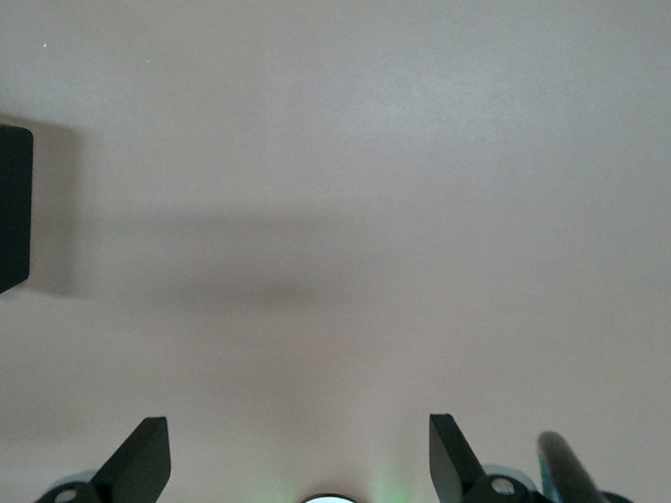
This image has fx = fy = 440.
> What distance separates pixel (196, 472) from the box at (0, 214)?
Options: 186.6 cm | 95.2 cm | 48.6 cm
48.6 cm
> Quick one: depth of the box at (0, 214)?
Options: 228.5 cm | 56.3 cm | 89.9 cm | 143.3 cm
56.3 cm
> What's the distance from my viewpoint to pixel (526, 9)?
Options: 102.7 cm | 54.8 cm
54.8 cm
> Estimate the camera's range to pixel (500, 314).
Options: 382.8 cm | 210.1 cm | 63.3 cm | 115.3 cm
63.3 cm
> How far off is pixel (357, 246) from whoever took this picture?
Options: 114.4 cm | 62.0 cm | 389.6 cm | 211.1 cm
62.0 cm
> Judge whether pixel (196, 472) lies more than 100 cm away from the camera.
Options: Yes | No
No
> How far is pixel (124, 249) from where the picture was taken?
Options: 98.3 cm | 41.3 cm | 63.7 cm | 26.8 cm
63.7 cm
